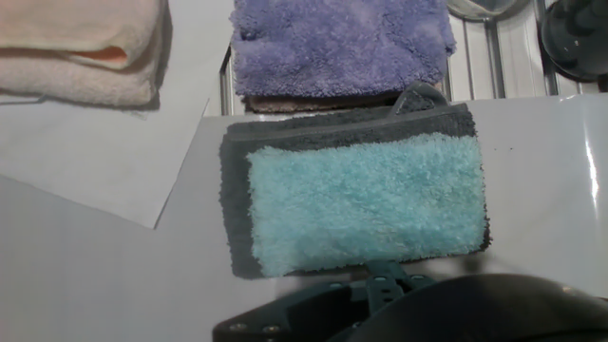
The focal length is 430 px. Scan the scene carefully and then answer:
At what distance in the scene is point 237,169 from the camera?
0.946 feet

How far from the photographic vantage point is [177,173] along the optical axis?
351 mm

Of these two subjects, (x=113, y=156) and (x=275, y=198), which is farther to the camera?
(x=113, y=156)

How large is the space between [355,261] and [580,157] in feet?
0.70

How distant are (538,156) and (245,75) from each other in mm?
244

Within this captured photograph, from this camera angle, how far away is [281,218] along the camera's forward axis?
27.0 cm

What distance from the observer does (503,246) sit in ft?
1.13

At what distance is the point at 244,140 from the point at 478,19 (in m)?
0.23

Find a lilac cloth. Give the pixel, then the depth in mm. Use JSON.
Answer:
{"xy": [337, 43], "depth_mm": 297}

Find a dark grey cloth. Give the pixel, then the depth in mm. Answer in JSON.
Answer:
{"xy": [235, 190], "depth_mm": 293}

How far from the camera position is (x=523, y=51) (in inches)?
14.48

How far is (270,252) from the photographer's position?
27.5 cm

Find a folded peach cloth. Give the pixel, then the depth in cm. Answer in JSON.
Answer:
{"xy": [81, 47], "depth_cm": 30.3}

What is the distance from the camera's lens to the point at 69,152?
35.2 cm

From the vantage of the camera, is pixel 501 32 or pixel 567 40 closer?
pixel 567 40

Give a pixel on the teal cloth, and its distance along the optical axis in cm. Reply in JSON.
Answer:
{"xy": [366, 198], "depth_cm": 27.1}

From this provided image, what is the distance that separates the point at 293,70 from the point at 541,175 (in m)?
0.22

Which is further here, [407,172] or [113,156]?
[113,156]

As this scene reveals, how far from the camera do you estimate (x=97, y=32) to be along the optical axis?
11.97 inches

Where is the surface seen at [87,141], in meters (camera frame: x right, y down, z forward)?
(-0.182, -0.026, 0.353)

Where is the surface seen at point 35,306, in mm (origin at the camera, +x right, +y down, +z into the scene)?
(-215, 104, 337)
